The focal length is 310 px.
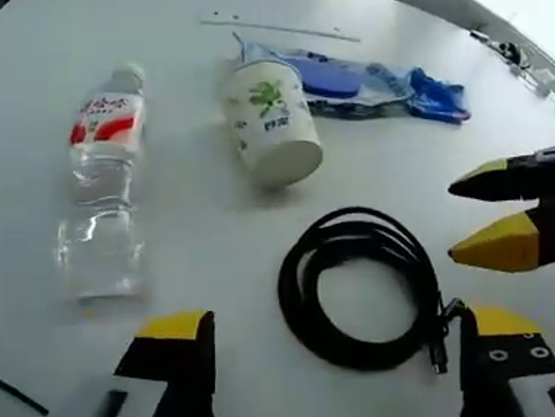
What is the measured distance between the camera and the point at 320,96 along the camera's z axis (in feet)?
1.021

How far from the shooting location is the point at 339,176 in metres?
0.255

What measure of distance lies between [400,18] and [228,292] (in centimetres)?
92.7

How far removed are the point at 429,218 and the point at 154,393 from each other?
9.84 inches

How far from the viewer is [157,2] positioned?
0.405 m

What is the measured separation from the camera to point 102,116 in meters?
0.156

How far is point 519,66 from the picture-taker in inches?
43.86

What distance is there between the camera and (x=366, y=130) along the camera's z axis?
0.308 metres

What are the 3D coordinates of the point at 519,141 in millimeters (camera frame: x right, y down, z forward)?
(446, -118, 431)

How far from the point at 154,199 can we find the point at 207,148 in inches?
2.48

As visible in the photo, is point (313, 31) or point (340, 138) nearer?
point (340, 138)

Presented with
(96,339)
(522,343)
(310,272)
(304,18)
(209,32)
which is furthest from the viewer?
(304,18)

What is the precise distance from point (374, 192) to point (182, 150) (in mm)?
162

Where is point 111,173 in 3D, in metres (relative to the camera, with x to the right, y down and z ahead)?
(-0.090, -0.016, 0.146)

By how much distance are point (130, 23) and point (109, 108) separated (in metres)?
0.286

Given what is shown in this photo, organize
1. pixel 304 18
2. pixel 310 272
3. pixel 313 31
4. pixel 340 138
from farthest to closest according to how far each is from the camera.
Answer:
pixel 304 18, pixel 313 31, pixel 340 138, pixel 310 272

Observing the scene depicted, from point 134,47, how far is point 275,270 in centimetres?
31.1

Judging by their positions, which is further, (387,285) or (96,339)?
(387,285)

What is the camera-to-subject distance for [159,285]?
0.546 feet

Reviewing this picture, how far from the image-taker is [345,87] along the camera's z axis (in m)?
0.322

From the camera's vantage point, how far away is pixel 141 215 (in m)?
0.190

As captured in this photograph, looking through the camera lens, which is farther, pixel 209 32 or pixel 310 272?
pixel 209 32

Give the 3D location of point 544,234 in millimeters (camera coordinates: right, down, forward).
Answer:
(127, 17, 107)
